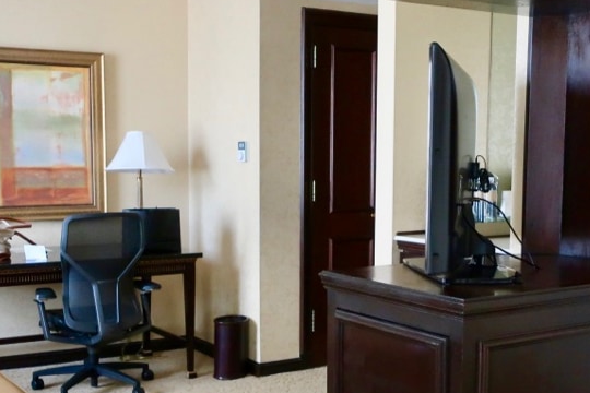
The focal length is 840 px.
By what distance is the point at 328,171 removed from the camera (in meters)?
5.16

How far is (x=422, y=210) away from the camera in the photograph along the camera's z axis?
4376 mm

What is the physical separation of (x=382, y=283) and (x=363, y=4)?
3.15 meters

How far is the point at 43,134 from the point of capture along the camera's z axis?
5.01 m

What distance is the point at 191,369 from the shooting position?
16.0 ft

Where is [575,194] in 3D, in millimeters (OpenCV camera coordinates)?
(974, -5, 2910)

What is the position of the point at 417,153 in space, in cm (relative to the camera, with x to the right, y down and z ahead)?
(62, -22, 425)

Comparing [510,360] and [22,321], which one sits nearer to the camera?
[510,360]

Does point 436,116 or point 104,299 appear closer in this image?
point 436,116

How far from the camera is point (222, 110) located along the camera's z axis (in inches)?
204

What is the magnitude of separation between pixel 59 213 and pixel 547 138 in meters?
3.14

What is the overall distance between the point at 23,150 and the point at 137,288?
1127mm

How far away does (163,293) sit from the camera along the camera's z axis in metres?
5.52

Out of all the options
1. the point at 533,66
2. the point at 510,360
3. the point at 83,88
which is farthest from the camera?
the point at 83,88

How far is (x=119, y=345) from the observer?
5377mm

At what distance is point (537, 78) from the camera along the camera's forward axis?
3032 millimetres

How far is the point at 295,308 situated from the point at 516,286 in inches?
113

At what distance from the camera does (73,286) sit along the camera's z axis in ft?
14.1

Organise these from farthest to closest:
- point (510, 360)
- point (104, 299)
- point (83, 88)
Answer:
point (83, 88) → point (104, 299) → point (510, 360)

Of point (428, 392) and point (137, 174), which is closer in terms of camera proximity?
point (428, 392)

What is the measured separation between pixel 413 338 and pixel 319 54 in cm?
305

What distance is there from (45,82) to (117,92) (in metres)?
0.45

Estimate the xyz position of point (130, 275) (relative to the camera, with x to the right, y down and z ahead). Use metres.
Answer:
(-0.88, 0.42, 4.45)
